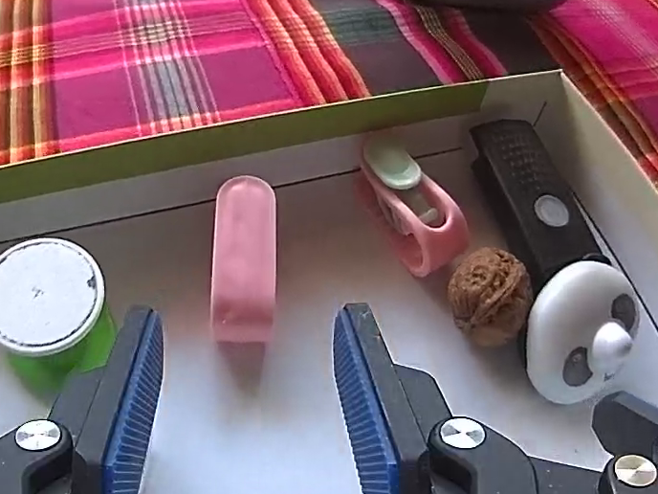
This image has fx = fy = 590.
<question>If a person looks straight into the lens, is the pink clip on their left side relative to the white lid?</question>
<answer>yes</answer>
<question>The gripper is over the pink clip and must go to the white lid. Which way across the image should it move, right or left?</question>
<answer>left</answer>
